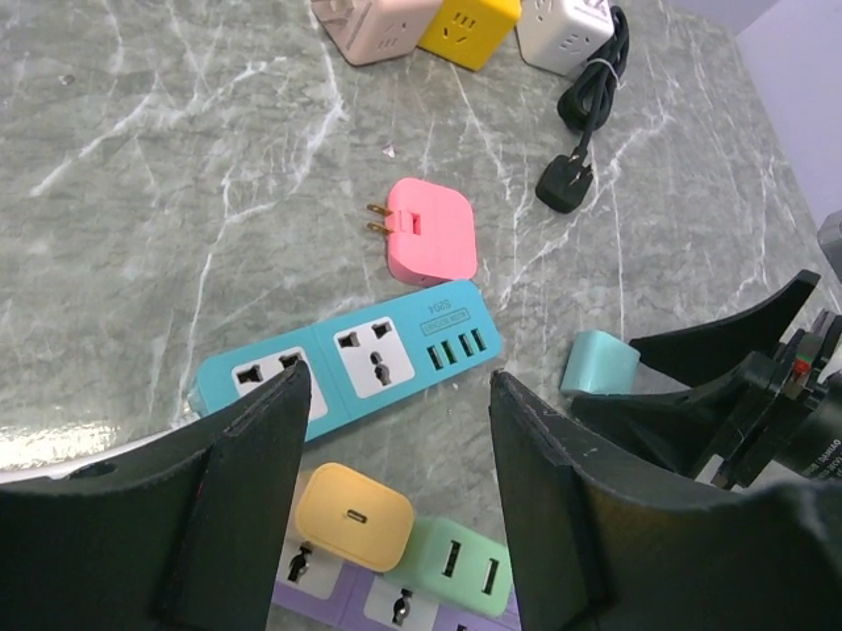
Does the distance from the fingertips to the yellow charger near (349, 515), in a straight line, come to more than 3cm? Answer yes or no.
yes
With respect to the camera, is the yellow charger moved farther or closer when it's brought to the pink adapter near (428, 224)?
farther
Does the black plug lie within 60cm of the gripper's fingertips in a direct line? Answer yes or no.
yes
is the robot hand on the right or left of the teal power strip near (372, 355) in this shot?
right
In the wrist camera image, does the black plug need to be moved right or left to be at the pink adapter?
left
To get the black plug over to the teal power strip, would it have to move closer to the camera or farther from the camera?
closer
